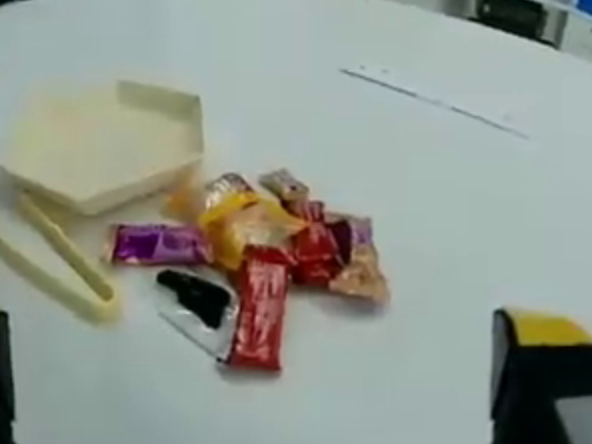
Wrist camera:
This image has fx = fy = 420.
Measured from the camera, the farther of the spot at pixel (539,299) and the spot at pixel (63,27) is the spot at pixel (63,27).
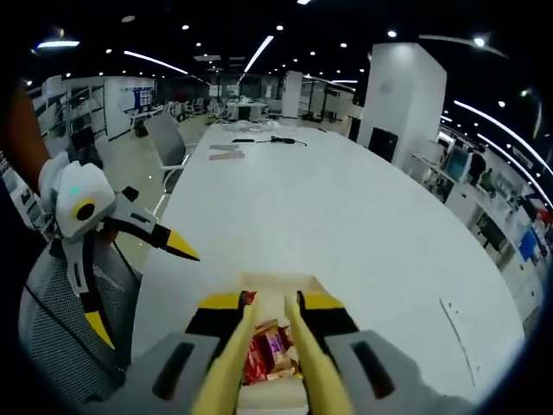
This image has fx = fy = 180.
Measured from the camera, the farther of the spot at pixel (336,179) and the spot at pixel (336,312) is the spot at pixel (336,179).
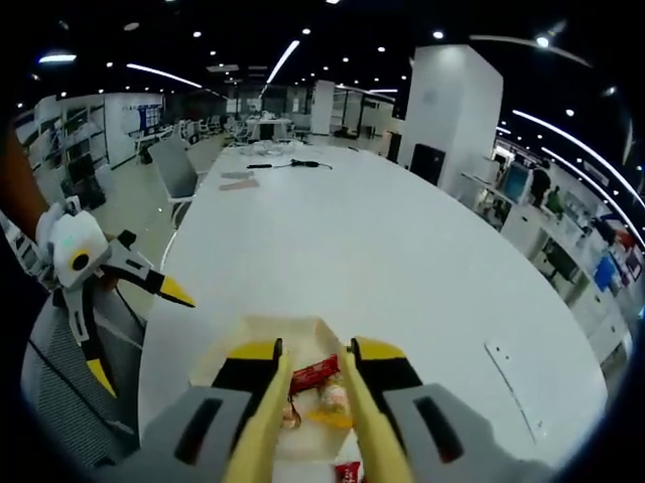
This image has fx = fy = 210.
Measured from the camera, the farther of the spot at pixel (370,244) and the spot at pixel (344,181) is the spot at pixel (344,181).
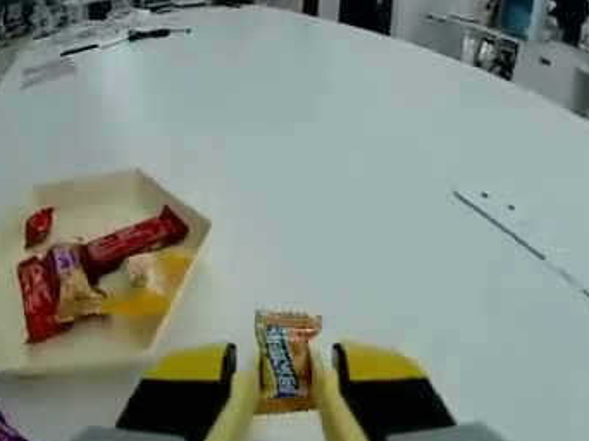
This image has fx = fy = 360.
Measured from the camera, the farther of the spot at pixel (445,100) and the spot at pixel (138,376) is the spot at pixel (445,100).
